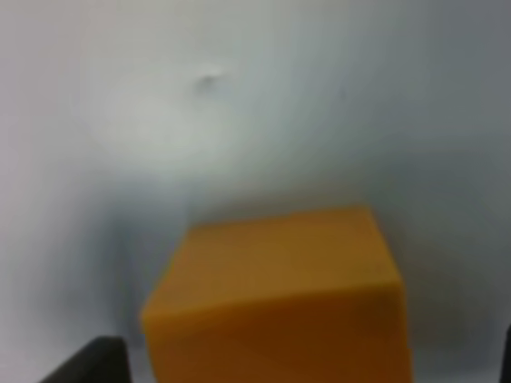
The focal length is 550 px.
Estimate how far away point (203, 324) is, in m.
0.09
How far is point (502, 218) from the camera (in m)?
0.12
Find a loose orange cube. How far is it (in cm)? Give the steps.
Pixel: (282, 318)
Opposite edges: (147, 341), (405, 319)
Size in pixels = √((405 - 147)² + (341 - 319)²) = 259 px
True size ≈ 4.1 cm
Distance = focal length · true size / size in pixels = 550 · 4.1 / 259 = 8.7 cm
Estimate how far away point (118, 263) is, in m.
0.12
